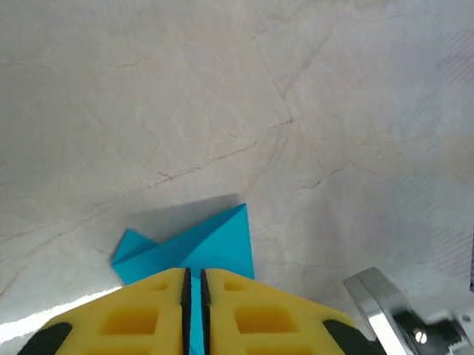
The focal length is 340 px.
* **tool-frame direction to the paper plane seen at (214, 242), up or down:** down
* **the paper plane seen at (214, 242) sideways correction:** right 0.01 meters
